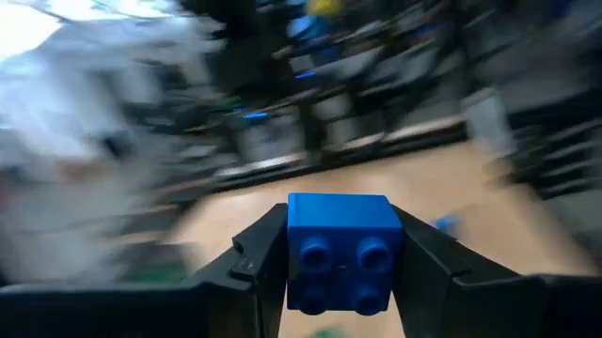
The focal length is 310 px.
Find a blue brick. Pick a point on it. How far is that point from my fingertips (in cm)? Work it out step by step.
Where the fingertips would meet: at (331, 225), depth ≈ 11.0 cm
Blue brick: at (340, 252), depth ≈ 8.4 cm
Ahead = object depth - fingertip depth = 8.4 - 11.0 = -2.6 cm
Right of the fingertips ≈ 0.0 cm
Down from the fingertips ≈ 0.3 cm
Total distance = √(ahead² + right² + down²) = √((-2.6)² + 0.0² + 0.3²) = 2.6 cm
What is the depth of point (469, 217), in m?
0.48
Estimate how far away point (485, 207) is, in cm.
48.4
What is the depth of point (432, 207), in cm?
53.4
